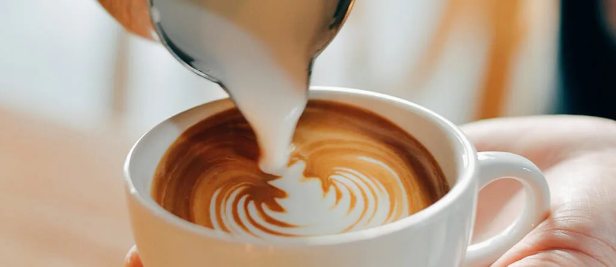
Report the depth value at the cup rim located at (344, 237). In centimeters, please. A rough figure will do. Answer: About 25cm.
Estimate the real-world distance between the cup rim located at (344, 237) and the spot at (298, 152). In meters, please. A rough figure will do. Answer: About 0.08m.
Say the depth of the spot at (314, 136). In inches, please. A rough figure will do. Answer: About 13in.
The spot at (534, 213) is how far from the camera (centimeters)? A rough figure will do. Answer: About 31cm.
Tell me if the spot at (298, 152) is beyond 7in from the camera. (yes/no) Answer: Yes.
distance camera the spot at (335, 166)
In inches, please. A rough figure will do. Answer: About 13in.
